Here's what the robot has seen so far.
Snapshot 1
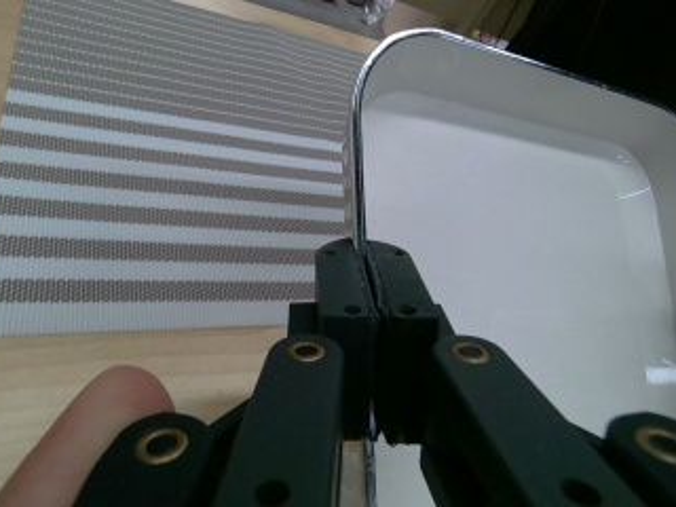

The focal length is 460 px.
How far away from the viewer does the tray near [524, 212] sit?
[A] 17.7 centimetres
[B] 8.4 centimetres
A
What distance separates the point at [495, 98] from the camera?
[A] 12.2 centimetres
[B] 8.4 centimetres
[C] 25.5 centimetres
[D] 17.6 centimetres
D
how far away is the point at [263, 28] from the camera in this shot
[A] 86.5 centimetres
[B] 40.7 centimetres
B
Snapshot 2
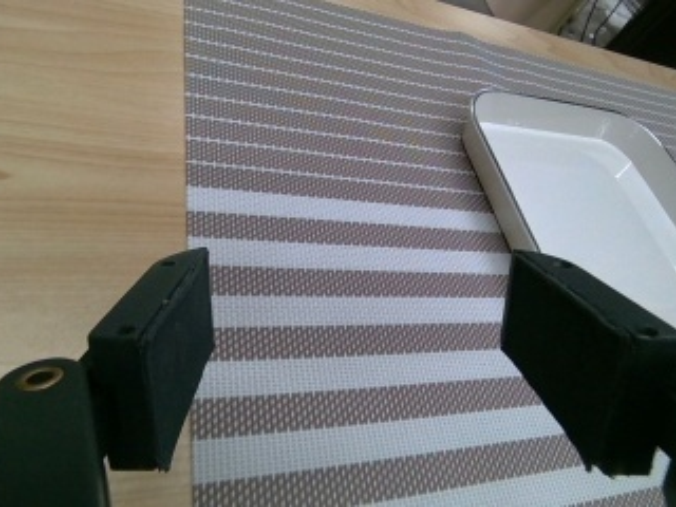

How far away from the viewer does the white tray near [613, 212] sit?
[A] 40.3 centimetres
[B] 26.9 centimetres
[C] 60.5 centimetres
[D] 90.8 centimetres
B
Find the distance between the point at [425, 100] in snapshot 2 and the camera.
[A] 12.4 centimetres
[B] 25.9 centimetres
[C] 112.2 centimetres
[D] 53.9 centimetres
B
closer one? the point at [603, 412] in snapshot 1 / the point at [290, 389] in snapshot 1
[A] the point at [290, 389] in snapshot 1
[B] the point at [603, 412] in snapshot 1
A
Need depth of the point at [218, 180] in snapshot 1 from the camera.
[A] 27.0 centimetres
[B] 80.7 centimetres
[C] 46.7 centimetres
A
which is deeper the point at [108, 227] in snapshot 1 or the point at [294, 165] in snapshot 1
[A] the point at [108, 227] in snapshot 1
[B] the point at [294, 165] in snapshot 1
B
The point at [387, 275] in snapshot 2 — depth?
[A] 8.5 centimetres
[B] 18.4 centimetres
B
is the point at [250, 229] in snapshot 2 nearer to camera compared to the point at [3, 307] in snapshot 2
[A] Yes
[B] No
B
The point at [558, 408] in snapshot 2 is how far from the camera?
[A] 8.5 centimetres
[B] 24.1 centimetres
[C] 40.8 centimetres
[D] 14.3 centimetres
A
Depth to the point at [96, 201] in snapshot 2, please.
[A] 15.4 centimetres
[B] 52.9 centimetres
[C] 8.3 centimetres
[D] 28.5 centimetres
A
